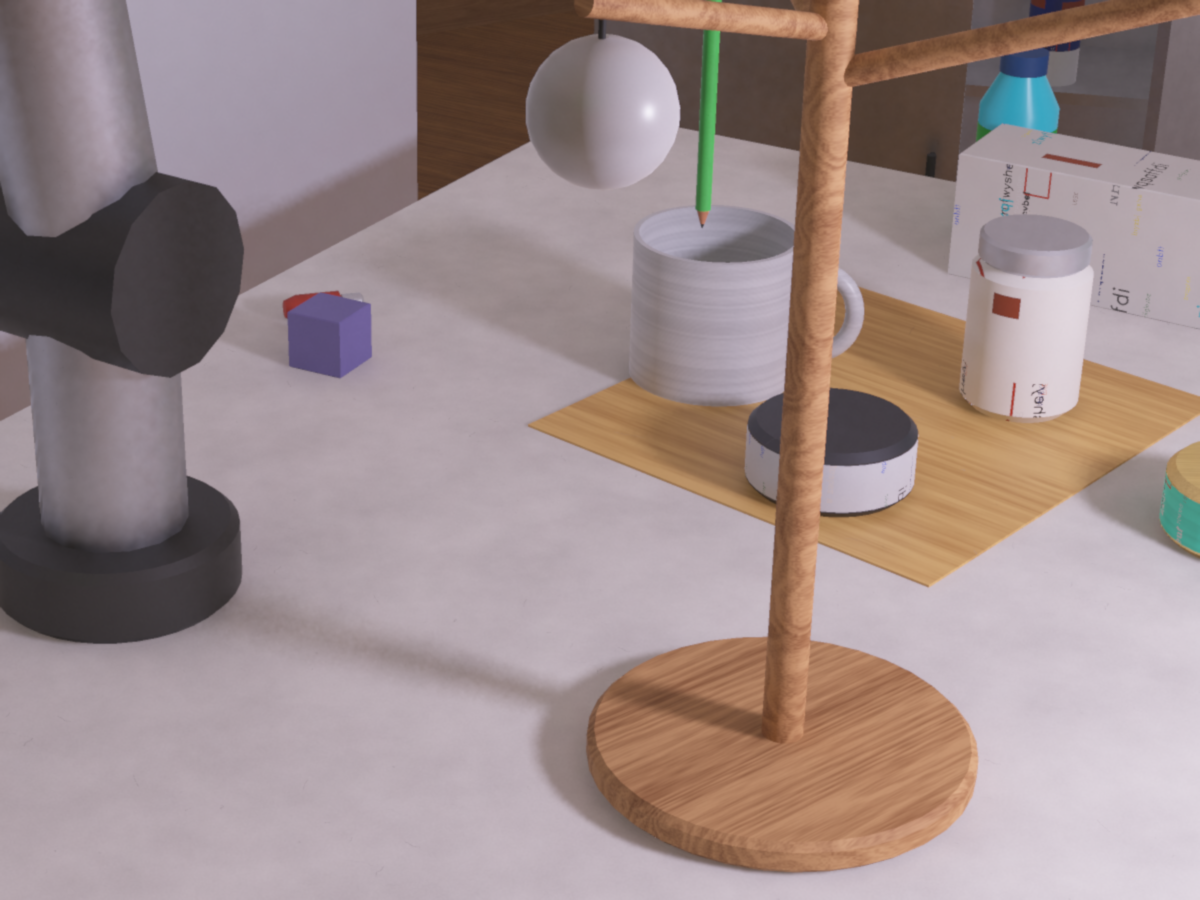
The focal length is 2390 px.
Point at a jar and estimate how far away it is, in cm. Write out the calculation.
Location: (1027, 318)
Edges: (1013, 421), (1039, 215)
Apparent span = sqrt((1039 - 1013)**2 + (421 - 215)**2) = 208 px
Actual span ~ 11.0 cm
Depth = focal length * actual span / apparent span = 2390 * 11.0 / 208 = 126.4 cm
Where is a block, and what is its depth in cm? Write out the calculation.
Location: (329, 335)
Edges: (288, 335), (371, 335)
Apparent span = 371 - 288 = 83 px
Actual span ~ 4.6 cm
Depth = focal length * actual span / apparent span = 2390 * 4.6 / 83 = 132.5 cm
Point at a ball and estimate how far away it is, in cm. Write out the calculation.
Location: (602, 112)
Edges: (526, 112), (679, 112)
Apparent span = 679 - 526 = 153 px
Actual span ~ 5.0 cm
Depth = focal length * actual span / apparent span = 2390 * 5.0 / 153 = 78.1 cm
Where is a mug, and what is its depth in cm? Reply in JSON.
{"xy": [717, 307], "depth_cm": 125.9}
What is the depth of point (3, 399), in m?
1.490
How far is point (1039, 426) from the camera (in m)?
1.273
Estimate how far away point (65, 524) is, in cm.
104.8
